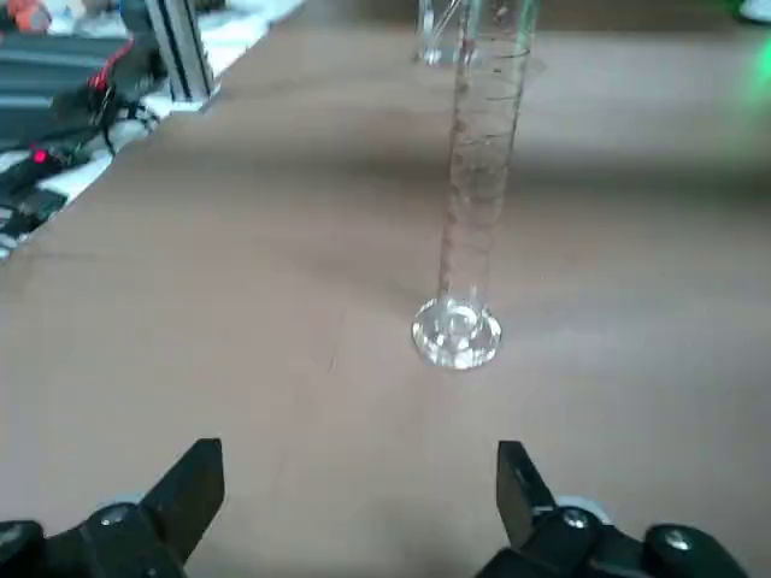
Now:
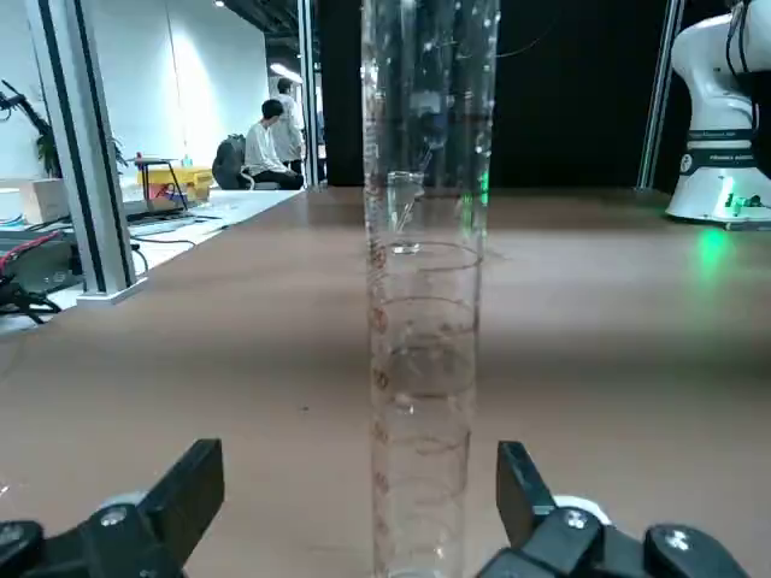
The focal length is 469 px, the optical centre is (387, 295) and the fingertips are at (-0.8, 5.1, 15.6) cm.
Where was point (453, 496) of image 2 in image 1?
[485, 252]
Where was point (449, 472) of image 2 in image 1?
[485, 239]
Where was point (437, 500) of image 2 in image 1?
[476, 254]
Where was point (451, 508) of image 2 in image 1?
[483, 259]
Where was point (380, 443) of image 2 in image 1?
[450, 226]
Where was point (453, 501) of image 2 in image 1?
[484, 255]
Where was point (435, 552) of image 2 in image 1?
[470, 288]
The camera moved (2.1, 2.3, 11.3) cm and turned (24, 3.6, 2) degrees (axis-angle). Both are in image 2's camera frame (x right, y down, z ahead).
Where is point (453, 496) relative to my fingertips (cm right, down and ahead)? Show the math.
Same point in image 1: (485, 252)
Lens distortion: too large to triangulate
Estimated depth ≈ 14.1 cm
Right of the camera = (x - centre x) × depth / focal length = (453 - 387) × 14.1 / 469 = 2.0 cm
Down from the camera = (y - centre y) × depth / focal length = (496 - 295) × 14.1 / 469 = 6.0 cm
From the fingertips = (right, down, depth) - fingertips = (2.0, 6.0, 14.1) - (-0.8, 5.1, 15.6) = (2.8, 0.9, -1.5) cm
Is that point where the fingertips would close? maybe
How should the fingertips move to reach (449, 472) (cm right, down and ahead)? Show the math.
Same point in image 1: (485, 239)
Lens distortion: small, but the shift is too small to rely on once the turn is undone
Estimated depth ≈ 13.7 cm
Right of the camera = (x - centre x) × depth / focal length = (449 - 387) × 13.7 / 469 = 1.8 cm
Down from the camera = (y - centre y) × depth / focal length = (472 - 295) × 13.7 / 469 = 5.2 cm
From the fingertips = (right, down, depth) - fingertips = (1.8, 5.2, 13.7) - (-0.8, 5.1, 15.6) = (2.6, 0.1, -1.9) cm
Is that point where the fingertips would close? maybe
